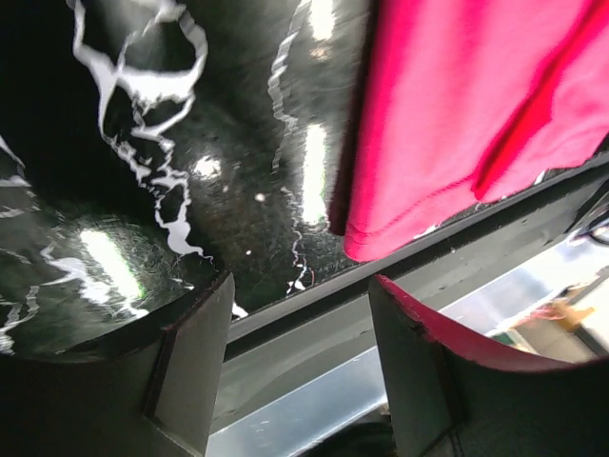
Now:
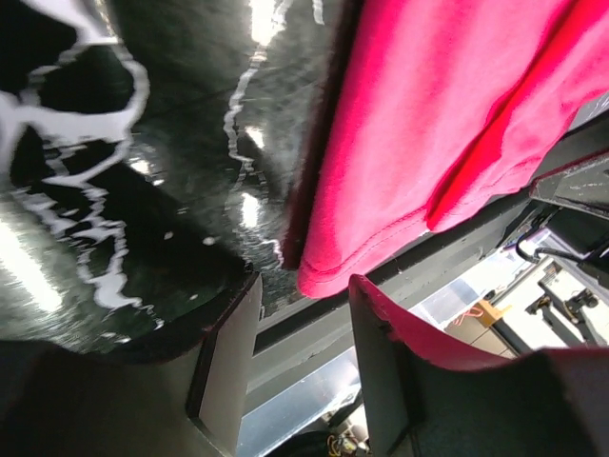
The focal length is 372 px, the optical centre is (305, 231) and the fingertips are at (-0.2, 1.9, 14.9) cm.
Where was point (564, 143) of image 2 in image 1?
out of view
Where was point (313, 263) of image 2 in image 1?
[357, 224]
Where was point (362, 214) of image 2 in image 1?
[403, 179]
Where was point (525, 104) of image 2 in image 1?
[577, 63]
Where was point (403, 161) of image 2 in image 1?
[444, 124]
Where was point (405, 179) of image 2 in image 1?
[446, 143]
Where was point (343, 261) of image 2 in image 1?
[385, 224]
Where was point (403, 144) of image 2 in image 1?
[442, 106]
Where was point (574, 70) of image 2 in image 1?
out of view
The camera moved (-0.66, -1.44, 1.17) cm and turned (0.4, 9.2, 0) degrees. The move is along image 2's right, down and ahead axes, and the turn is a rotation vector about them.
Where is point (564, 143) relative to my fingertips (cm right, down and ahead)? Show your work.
Same point in image 1: out of view, so can't triangulate
Estimated depth ≈ 23.9 cm
Right of the camera ≈ 16.9 cm
Down from the camera ≈ -5.8 cm
From the fingertips = (right, down, depth) - fingertips = (16.9, -5.8, 23.9) - (-0.2, 1.9, 14.9) = (17.1, -7.7, 9.0) cm
Between the fingers? no
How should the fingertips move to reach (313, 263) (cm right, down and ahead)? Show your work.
Same point in image 1: (357, 224)
Lens distortion: small
With the camera's turn undone = (357, 224) rotated by (-0.4, -9.2, 0) degrees = (297, 227)
Parallax in y = 227 - 263 = -36 px
Pixels from centre = 227 - 231 = -4 px
Depth = (focal length × move down - pixels from centre × move ahead) / parallax = (372 × (-1.44) - (-4) × 1.17) / (-36) = (-535.68 - (-4.68)) / (-36) = -531 / (-36) = 14.8 cm
Right of the camera = (x - centre x) × depth / focal length = (313 - 305) × 14.8 / 372 = 0.3 cm
Down from the camera = (y - centre y) × depth / focal length = (263 - 231) × 14.8 / 372 = 1.3 cm
From the fingertips = (right, down, depth) - fingertips = (0.3, 1.3, 14.8) - (-0.2, 1.9, 14.9) = (0.5, -0.6, -0.1) cm
Between the fingers? yes
